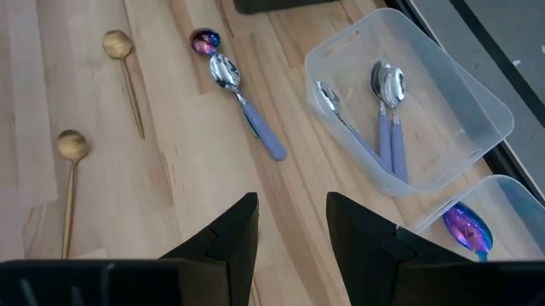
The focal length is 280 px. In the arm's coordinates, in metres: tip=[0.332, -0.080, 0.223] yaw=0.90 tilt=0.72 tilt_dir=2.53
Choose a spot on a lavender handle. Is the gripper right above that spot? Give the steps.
Lavender handle: pixel (269, 139)
Spot straight below the gripper: (288, 238)
Gap right in the image ≈ -0.023 m
Gap up in the image ≈ 0.121 m
Image right, in the arm's axes = (cos(yaw), sin(yaw)) = (cos(0.90), sin(0.90)) = (0.622, 0.783)
Image up, in the arm's axes = (-sin(yaw), cos(yaw)) = (-0.783, 0.622)
Move = gap right × image right + gap up × image up = -0.023 × (0.622, 0.783) + 0.121 × (-0.783, 0.622) = (-0.109, 0.057) m
Target = tip + move = (0.332, -0.080) + (-0.109, 0.057) = (0.223, -0.023) m
Distance to move = √((-0.109)² + 0.057²) = 0.123 m
Lined up (within 0.02 m)? 0.123 ≥ 0.02, so no
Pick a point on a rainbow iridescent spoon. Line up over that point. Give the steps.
Rainbow iridescent spoon: pixel (468, 229)
Spot straight below the gripper: (288, 238)
Gap right in the image ≈ 0.201 m
Gap up in the image ≈ 0.009 m
Image right, in the arm's axes = (cos(yaw), sin(yaw)) = (cos(0.90), sin(0.90)) = (0.622, 0.783)
Image up, in the arm's axes = (-sin(yaw), cos(yaw)) = (-0.783, 0.622)
Move = gap right × image right + gap up × image up = 0.201 × (0.622, 0.783) + 0.009 × (-0.783, 0.622) = (0.118, 0.163) m
Target = tip + move = (0.332, -0.080) + (0.118, 0.163) = (0.450, 0.083) m
Distance to move = √(0.118² + 0.163²) = 0.201 m
Already lined up (within 0.02 m)? 0.201 ≥ 0.02, so no
